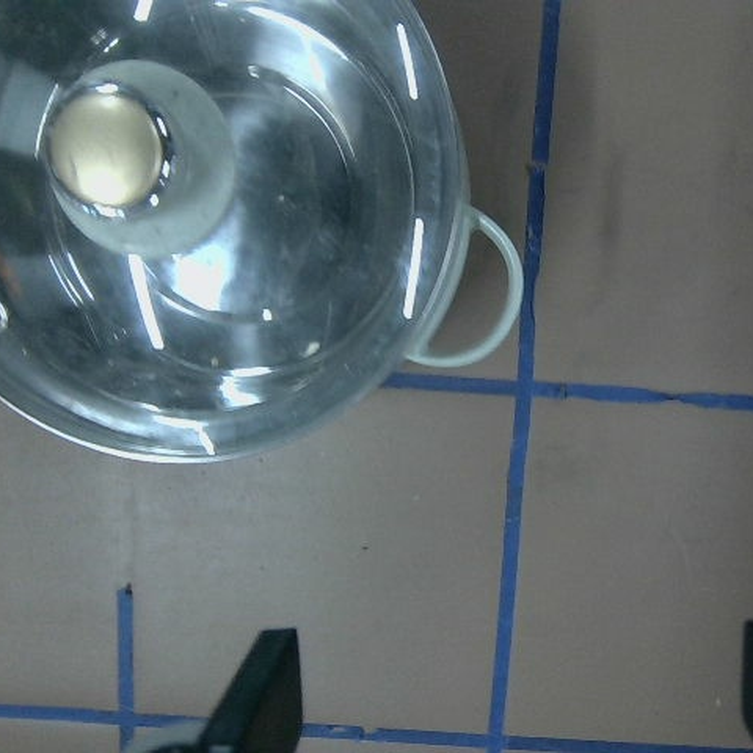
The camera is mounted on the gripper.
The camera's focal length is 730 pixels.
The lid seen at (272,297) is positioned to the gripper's left.
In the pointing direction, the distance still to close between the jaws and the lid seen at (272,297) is 10 in.
